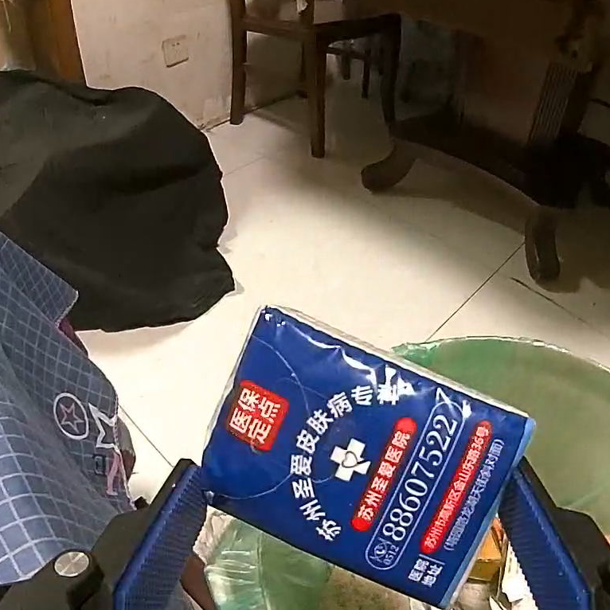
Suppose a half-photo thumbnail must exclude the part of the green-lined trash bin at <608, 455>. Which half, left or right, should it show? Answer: left
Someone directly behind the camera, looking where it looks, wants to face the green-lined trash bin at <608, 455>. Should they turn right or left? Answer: right
